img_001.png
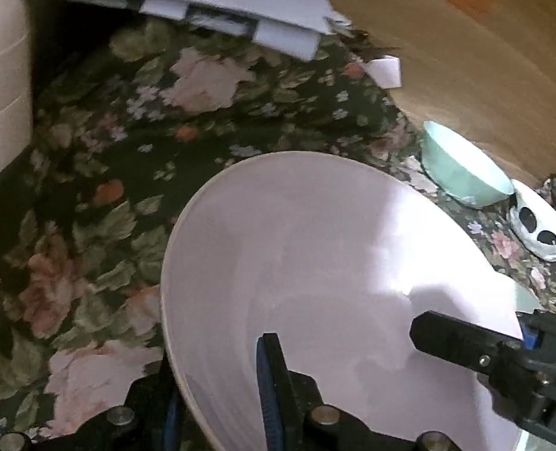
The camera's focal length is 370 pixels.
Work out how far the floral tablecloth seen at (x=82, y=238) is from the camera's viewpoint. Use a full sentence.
The estimated depth of the floral tablecloth seen at (x=82, y=238) from the camera is 7.6 inches.
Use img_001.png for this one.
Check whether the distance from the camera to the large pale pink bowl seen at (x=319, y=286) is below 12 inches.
yes
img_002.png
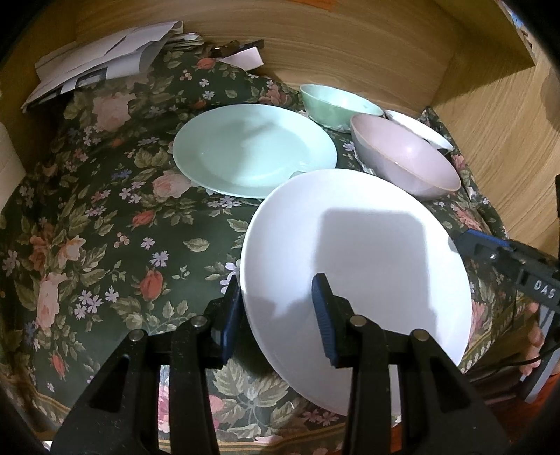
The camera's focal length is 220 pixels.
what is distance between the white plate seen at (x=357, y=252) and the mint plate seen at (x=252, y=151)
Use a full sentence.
distance from the white plate seen at (x=357, y=252) to the mint plate seen at (x=252, y=151) is roughly 6.2 inches
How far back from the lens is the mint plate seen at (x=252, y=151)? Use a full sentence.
As far as I can tell, the mint plate seen at (x=252, y=151) is 9.2 inches from the camera.
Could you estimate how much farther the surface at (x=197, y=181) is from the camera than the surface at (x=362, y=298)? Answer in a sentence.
The distance from the camera to the surface at (x=197, y=181) minus the distance to the surface at (x=362, y=298) comes out to 1.4 inches.
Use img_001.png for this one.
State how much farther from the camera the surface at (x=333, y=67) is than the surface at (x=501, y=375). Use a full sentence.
The depth gap between the surface at (x=501, y=375) and the farther surface at (x=333, y=67) is 6.8 inches.
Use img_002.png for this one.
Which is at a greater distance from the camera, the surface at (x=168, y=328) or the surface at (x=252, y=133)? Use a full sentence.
Between the surface at (x=168, y=328) and the surface at (x=252, y=133), the greater distance from the camera belongs to the surface at (x=252, y=133).
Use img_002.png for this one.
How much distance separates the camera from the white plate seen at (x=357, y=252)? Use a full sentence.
The white plate seen at (x=357, y=252) is at a depth of 6.4 inches.
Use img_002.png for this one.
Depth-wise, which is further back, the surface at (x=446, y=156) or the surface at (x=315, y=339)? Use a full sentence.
Between the surface at (x=446, y=156) and the surface at (x=315, y=339), the one lying at greater depth is the surface at (x=446, y=156).
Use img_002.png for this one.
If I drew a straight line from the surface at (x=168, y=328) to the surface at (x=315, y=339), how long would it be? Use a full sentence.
Going straight from the surface at (x=168, y=328) to the surface at (x=315, y=339) covers 3.5 inches.
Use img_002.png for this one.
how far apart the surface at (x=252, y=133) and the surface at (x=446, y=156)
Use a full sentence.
Between the surface at (x=252, y=133) and the surface at (x=446, y=156), the distance is 16.7 inches.
